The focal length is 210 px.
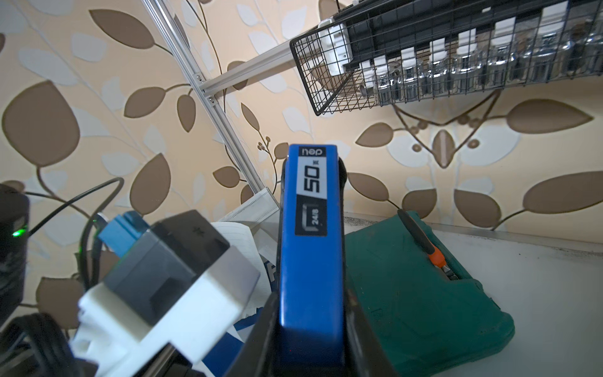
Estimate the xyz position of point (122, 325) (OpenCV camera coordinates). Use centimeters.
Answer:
(-7.9, 5.6, 9.0)

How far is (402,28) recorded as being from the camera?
7.76 inches

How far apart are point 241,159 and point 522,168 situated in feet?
2.304

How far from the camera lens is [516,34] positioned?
0.165m

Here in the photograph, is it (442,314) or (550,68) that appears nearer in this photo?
(550,68)

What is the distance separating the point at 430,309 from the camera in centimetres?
31.1

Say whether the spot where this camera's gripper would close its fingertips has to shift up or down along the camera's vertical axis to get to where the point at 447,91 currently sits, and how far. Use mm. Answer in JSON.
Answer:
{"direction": "up", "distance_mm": 135}

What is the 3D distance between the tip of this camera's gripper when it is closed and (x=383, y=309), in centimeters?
29.8

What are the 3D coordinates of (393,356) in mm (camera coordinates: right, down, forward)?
(118, 218, 286)

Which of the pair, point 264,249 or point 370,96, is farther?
point 264,249

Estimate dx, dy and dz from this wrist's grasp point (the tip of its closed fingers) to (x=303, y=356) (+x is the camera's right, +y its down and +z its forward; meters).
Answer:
(-0.002, 0.005, -0.023)

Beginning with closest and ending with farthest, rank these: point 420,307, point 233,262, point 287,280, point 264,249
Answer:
point 287,280 < point 233,262 < point 264,249 < point 420,307

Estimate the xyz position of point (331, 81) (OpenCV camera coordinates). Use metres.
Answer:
(0.031, -0.120, 0.264)

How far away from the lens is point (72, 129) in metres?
0.440

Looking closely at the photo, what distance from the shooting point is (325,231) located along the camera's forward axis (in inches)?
3.37

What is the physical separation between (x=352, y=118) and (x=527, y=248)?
15.20 inches

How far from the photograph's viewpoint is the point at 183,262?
0.303ft

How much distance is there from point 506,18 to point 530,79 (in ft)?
0.165

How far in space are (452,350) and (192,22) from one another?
2.605ft

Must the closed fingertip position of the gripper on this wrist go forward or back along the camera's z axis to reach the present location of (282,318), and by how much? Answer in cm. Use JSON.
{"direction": "back", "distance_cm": 1.9}

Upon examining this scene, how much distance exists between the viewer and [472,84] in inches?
7.64

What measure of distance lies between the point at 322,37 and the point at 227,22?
37.6cm

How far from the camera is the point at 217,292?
0.301 feet

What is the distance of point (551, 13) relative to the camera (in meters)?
0.151

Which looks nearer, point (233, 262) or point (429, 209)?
point (233, 262)

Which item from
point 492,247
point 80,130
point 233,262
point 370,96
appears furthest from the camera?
point 80,130

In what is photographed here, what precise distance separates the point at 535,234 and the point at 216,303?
0.562 m
